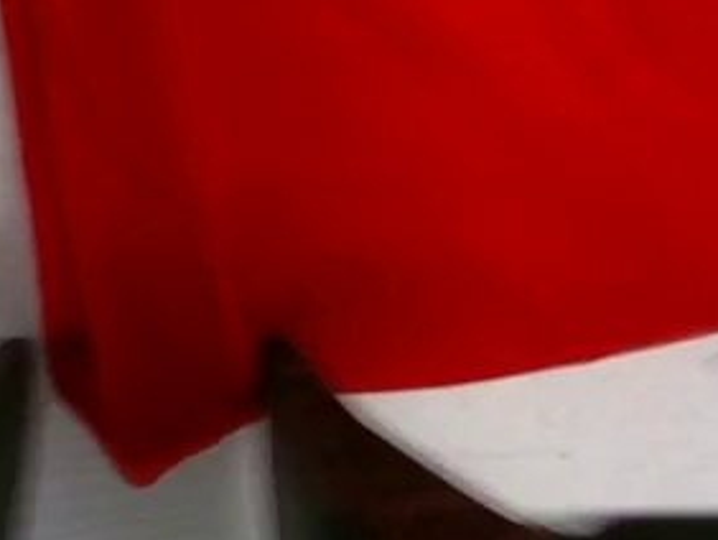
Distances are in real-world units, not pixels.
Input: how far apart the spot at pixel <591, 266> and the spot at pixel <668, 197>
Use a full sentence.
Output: The Euclidean distance from the spot at pixel <591, 266> to the spot at pixel <668, 197> measures 1.6 cm.
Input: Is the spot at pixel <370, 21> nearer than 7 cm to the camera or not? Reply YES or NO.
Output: NO
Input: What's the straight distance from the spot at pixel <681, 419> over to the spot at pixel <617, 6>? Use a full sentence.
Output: The direct distance between the spot at pixel <681, 419> and the spot at pixel <617, 6> works out to 7.6 cm.
